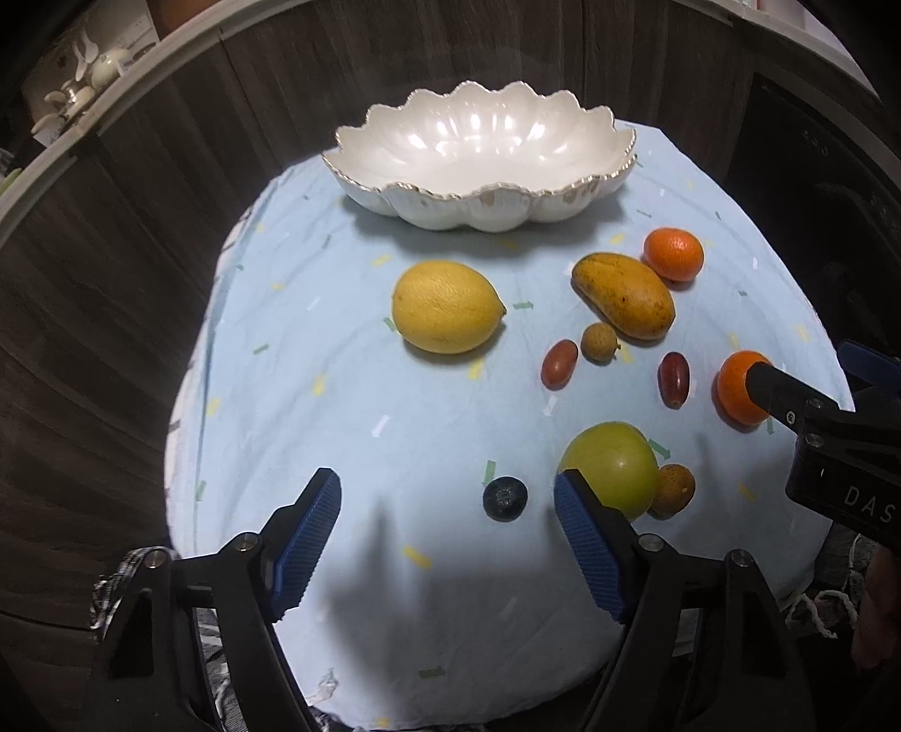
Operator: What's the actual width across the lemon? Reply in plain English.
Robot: The lemon: about 61 mm.
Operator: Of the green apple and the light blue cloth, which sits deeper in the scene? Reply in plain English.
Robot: Looks like the light blue cloth.
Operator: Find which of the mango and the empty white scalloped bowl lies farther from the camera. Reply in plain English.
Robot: the empty white scalloped bowl
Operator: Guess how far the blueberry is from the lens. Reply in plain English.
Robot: Roughly 156 mm.
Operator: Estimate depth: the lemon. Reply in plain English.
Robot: It's 174 mm away.
